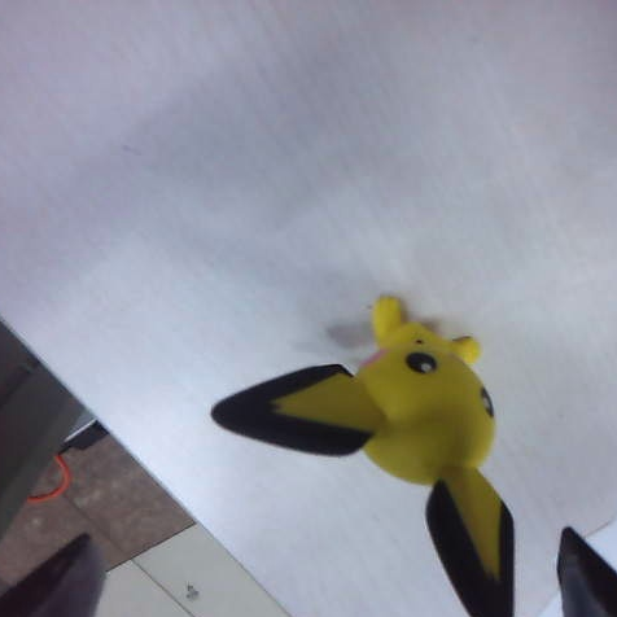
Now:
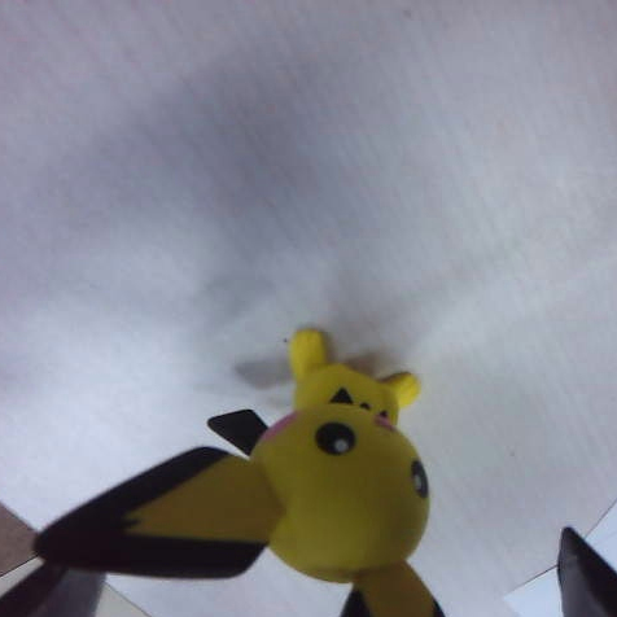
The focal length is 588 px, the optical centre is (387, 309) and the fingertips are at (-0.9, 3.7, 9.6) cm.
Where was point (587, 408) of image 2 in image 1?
out of view
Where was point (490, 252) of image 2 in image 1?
[540, 230]
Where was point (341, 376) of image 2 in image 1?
[418, 330]
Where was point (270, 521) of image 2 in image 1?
[375, 418]
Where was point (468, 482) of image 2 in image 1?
[521, 441]
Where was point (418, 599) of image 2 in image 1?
[489, 495]
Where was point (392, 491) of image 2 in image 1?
[466, 407]
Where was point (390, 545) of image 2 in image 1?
[466, 450]
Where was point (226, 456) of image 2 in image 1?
[338, 373]
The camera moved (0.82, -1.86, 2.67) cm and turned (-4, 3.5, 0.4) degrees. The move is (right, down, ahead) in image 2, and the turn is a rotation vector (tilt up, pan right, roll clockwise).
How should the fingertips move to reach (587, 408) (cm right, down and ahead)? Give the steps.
In image 1: out of view, so can't triangulate
Depth by eye ≈ 14.9 cm
Right of the camera = (x - centre x) * depth / focal length = (587 - 387) * 14.9 / 588 = 5.1 cm
Down from the camera = (y - centre y) * depth / focal length = (408 - 309) * 14.9 / 588 = 2.5 cm
From the fingertips = (right, down, depth) - fingertips = (5.1, 2.5, 14.9) - (-0.9, 3.7, 9.6) = (6.0, -1.2, 5.3) cm
Between the fingers? no
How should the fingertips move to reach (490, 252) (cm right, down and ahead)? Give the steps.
In image 1: (540, 230)
Lens distortion: small
Corrected for the turn = (540, 230) rotated by (4, -3.5, -0.4) degrees = (503, 188)
Disparity in y = 188 - 252 = -64 px
Pixels from centre = 188 - 309 = -121 px
Depth = (focal length * move down - pixels from centre * move ahead) / disparity = (588 * (-1.86) - (-121) * 2.67) / (-64) = (-1093.68 - (-323.07)) / (-64) = -770.61 / (-64) = 12.0 cm
Right of the camera = (x - centre x) * depth / focal length = (490 - 387) * 12.0 / 588 = 2.1 cm
Down from the camera = (y - centre y) * depth / focal length = (252 - 309) * 12.0 / 588 = -1.2 cm
From the fingertips = (right, down, depth) - fingertips = (2.1, -1.2, 12.0) - (-0.9, 3.7, 9.6) = (3.0, -4.9, 2.4) cm
Between the fingers? no
